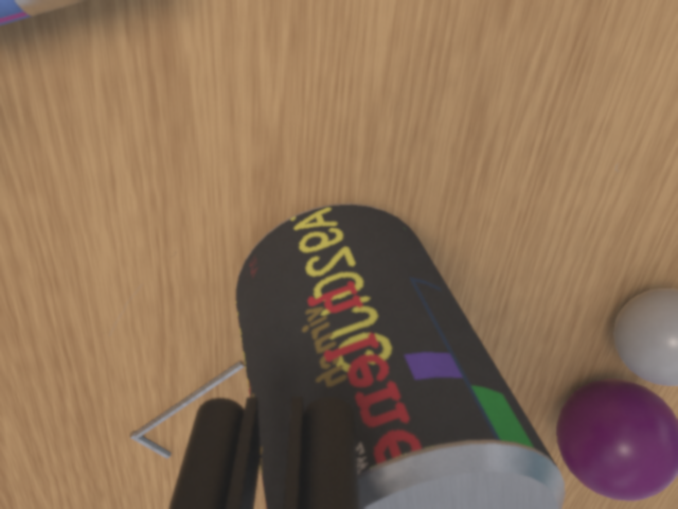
Report the depth value at the point at [446, 49]. Give it in inches.
=> 7.4
Tell me the distance between the hex key seen at [177, 407] and the ball seen at [649, 335]. Give it in inches.
=> 7.8
Give me the range from the camera to the can seen at [388, 361]. Give it in inches.
=> 5.8
depth of the ball seen at [649, 335]
Give it in inches.
=> 9.9
What's nearer the camera in this picture, the hex key seen at [177, 407] or the point at [467, 20]?
=> point at [467, 20]
For the log: distance between the point at [53, 426] and the can seen at [388, 361]? Give it in inches.
=> 6.5
How long would a straight line from the point at [446, 49] to the point at [21, 312] be? Give it in inches.
=> 6.6
Estimate the distance from the camera to the point at [608, 181]. Give it in inches.
=> 9.3
